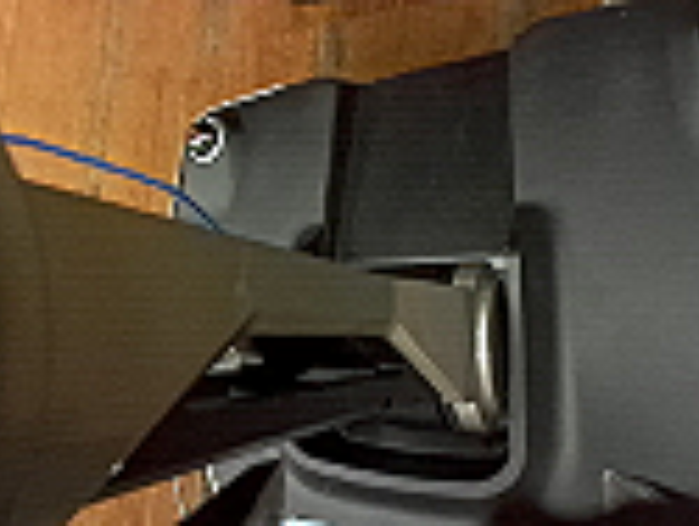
For this image, determine the depth of the point at [81, 120]. Round it.
Answer: About 48in.
Of the point at [623, 36] and the point at [338, 142], which has the smaller depth?
Answer: The point at [623, 36].
If you measured from the camera, how much farther would the point at [478, 114] be than the point at [478, 316]? Round it.
Answer: About 7in.
please estimate depth for the point at [617, 282]
Round it.
Answer: About 15in.
camera to the point at [500, 193] distance pls
Round it.
Answer: About 18in.
Compute the norm of the vector from the point at [338, 142] to the point at [617, 282]. Round it.
Answer: About 12in.
